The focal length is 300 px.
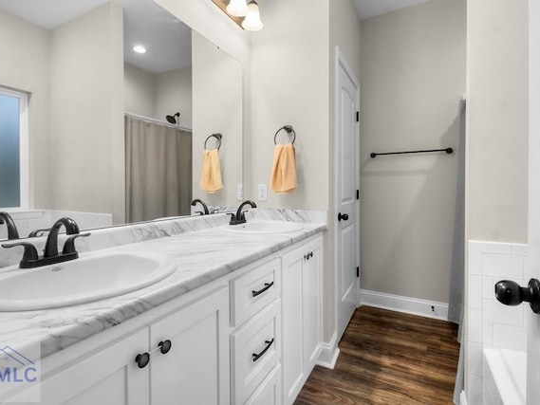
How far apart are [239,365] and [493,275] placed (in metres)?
1.14

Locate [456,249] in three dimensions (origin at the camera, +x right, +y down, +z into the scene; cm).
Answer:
(146, 37, 243)

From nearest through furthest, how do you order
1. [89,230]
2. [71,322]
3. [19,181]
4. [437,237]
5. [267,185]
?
[71,322] → [19,181] → [89,230] → [267,185] → [437,237]

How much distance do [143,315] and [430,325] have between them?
2538 millimetres

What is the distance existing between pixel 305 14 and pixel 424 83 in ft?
4.15

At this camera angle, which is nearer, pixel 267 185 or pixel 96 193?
pixel 96 193

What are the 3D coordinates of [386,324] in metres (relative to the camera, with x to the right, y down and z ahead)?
(0.95, 1.00, 2.52)

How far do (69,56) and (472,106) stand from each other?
165 cm

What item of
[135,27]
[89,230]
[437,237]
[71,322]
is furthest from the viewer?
[437,237]

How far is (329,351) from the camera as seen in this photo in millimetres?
1963

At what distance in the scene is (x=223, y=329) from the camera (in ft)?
3.15

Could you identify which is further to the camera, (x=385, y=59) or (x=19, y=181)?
(x=385, y=59)

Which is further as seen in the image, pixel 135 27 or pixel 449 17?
pixel 449 17

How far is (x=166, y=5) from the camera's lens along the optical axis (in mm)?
1596

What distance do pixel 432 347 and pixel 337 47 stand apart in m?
2.19

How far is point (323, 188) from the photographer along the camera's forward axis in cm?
202

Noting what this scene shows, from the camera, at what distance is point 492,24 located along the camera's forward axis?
4.32 feet

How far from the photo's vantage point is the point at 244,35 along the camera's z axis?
2240 mm

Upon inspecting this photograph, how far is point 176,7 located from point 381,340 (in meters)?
2.57

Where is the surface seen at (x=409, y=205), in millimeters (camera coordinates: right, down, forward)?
(1227, 25, 2724)

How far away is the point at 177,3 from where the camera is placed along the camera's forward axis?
66.1 inches

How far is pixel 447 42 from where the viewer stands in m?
2.56

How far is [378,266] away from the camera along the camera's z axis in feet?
9.40
